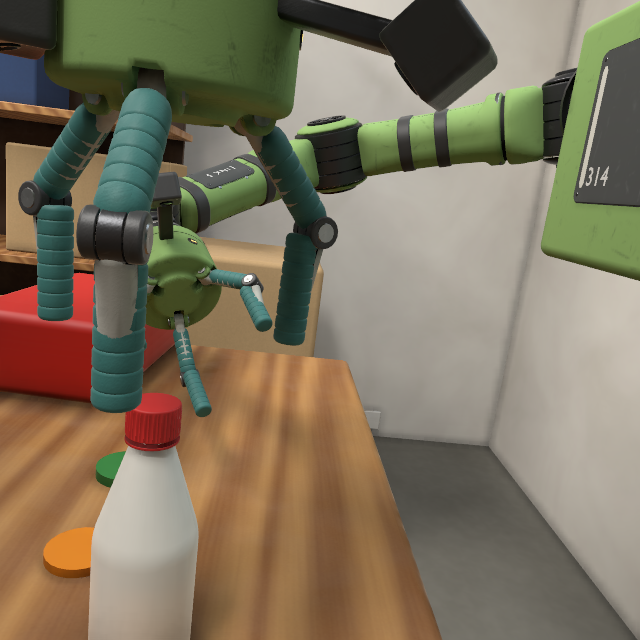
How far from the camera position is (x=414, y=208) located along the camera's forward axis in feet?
7.37

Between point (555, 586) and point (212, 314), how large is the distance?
1221 millimetres

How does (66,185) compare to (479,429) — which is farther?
(479,429)

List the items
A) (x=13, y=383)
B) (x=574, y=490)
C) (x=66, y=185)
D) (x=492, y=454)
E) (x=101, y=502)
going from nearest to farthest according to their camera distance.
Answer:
(x=66, y=185), (x=101, y=502), (x=13, y=383), (x=574, y=490), (x=492, y=454)

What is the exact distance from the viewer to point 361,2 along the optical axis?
2.06 metres

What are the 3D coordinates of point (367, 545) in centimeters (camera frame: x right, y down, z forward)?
(3.5, 16.5, 41.9)

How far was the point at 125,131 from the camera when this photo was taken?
153 mm

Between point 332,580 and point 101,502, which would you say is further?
point 101,502

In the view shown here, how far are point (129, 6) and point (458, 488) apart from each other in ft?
7.02

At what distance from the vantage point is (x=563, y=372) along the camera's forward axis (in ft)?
6.36

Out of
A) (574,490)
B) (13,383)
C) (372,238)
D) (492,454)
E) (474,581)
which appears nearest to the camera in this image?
(13,383)

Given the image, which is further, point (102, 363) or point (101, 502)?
point (101, 502)

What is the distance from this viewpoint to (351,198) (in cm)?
222.4

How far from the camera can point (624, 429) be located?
5.191 ft

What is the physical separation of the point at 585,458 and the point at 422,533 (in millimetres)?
552

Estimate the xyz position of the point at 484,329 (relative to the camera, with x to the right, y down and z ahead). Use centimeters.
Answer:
(68.4, 4.0, 237.9)

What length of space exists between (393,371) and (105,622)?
7.101ft

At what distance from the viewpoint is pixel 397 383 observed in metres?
2.41

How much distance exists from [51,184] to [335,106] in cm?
206.1

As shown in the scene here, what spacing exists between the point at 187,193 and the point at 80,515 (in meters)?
0.34

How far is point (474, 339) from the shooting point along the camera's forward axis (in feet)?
7.83

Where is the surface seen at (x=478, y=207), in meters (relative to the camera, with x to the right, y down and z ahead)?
(0.626, -0.445, 2.260)

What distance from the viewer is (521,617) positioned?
1469 millimetres
